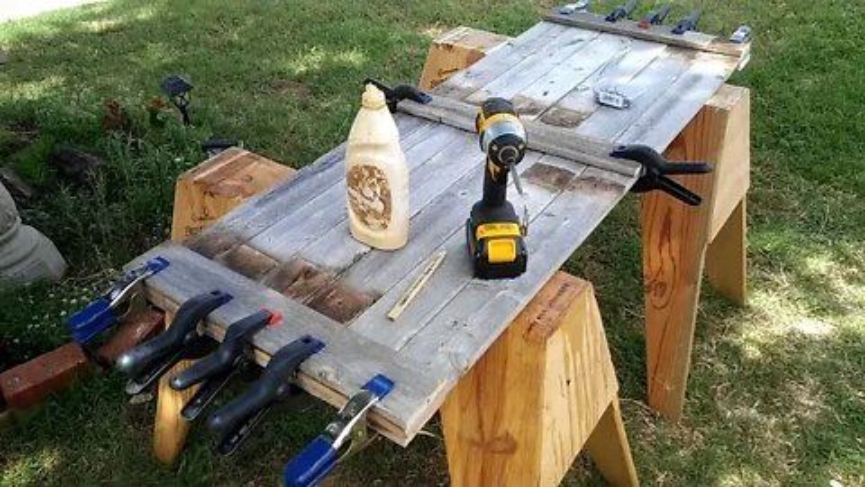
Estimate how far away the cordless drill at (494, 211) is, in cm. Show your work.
Edge pixels: (495, 97), (497, 279)
Real span ≈ 34.0 cm
Apparent span = √((497 − 495)² + (279 − 97)²) = 182 px
Focal length ≈ 810 px
Depth = focal length × real span ÷ apparent span = 810 × 34.0 ÷ 182 = 151.3 cm
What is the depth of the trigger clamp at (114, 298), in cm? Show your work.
Edge pixels: (71, 337), (169, 261)
Real span ≈ 22.6 cm
Apparent span = √((169 − 71)² + (337 − 261)²) = 124 px
Depth = focal length × real span ÷ apparent span = 810 × 22.6 ÷ 124 = 147.6 cm
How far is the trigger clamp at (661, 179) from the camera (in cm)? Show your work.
Edge pixels: (616, 147), (709, 173)
Real span ≈ 21.8 cm
Apparent span = √((709 − 616)² + (173 − 147)²) = 97 px
Depth = focal length × real span ÷ apparent span = 810 × 21.8 ÷ 97 = 182.0 cm
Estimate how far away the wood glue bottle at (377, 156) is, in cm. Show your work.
Edge pixels: (373, 84), (380, 250)
Real span ≈ 31.9 cm
Apparent span = √((380 − 373)² + (250 − 84)²) = 166 px
Depth = focal length × real span ÷ apparent span = 810 × 31.9 ÷ 166 = 155.7 cm
